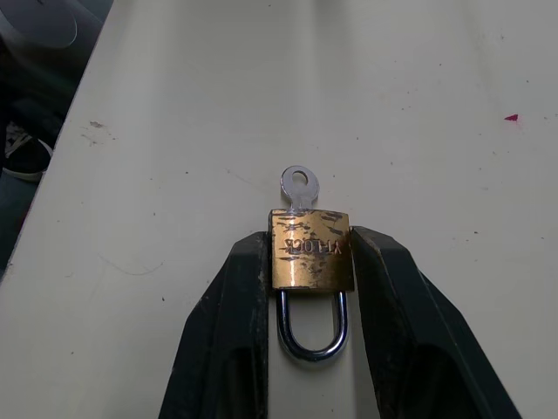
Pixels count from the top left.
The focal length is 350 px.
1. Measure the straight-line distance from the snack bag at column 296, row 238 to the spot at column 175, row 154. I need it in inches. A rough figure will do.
Not found.
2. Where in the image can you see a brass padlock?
column 311, row 250
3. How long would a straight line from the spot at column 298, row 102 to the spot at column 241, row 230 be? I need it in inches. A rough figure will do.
2 inches.
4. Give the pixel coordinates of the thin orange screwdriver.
No thin orange screwdriver visible.
